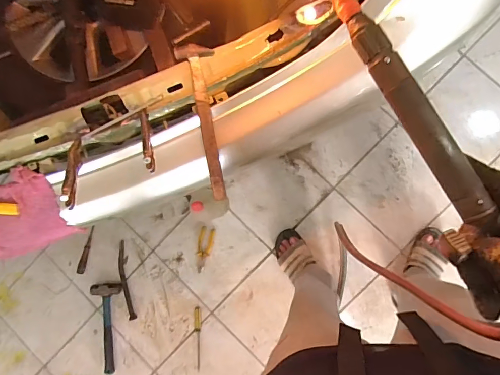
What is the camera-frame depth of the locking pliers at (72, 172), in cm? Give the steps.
Opposite edges: (78, 136), (67, 208)
Real size parallel to the image plane ≈ 12.4 cm
Size in pixels = √((78 − 67)² + (208 − 136)²) = 73 px
Focal length ≈ 390 px
Distance = focal length × real size / size in pixels = 390 × 12.4 / 73 = 66.2 cm
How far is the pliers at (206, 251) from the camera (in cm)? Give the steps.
Opposite edges: (206, 226), (198, 272)
Real size parallel to the image plane ≈ 16.5 cm
Size in pixels = √((206 − 198)² + (272 − 226)²) = 47 px
Distance = focal length × real size / size in pixels = 390 × 16.5 / 47 = 136.9 cm
